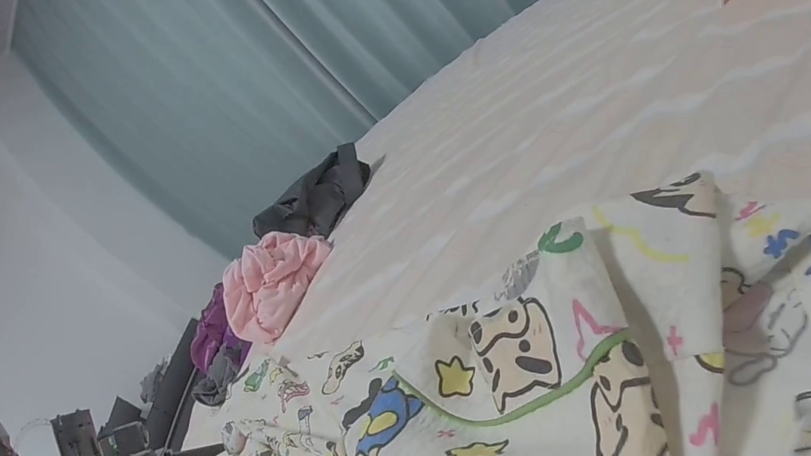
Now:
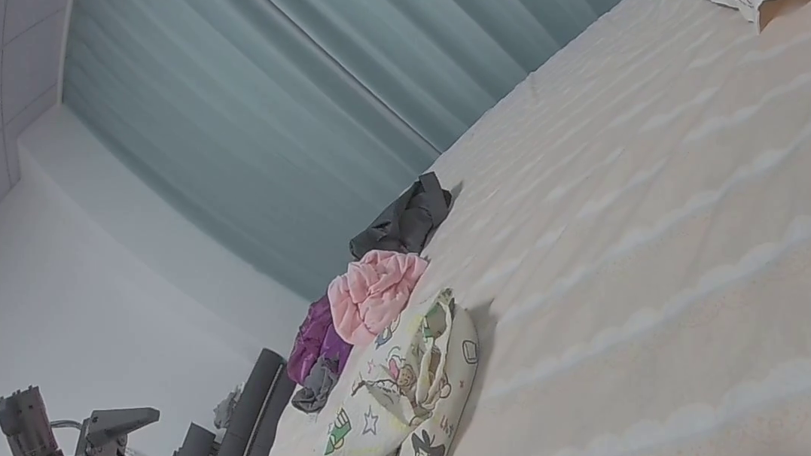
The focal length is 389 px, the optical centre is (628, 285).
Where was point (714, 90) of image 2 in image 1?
[657, 70]
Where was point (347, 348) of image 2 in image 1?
[245, 341]
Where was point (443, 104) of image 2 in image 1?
[392, 71]
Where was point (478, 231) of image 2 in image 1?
[380, 219]
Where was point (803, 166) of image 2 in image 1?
[760, 186]
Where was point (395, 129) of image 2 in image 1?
[334, 91]
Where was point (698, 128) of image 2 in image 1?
[629, 116]
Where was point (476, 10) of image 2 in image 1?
out of view
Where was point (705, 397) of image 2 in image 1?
out of view
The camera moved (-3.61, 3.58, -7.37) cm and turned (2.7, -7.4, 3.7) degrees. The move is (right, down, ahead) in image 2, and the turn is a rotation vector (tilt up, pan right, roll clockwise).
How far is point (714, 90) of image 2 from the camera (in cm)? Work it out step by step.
Match in image 1: (657, 70)
Lens distortion: too large to triangulate
Depth by eye ≈ 35.3 cm
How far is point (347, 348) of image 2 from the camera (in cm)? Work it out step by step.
Match in image 1: (245, 341)
Lens distortion: too large to triangulate
Depth by eye ≈ 69.2 cm
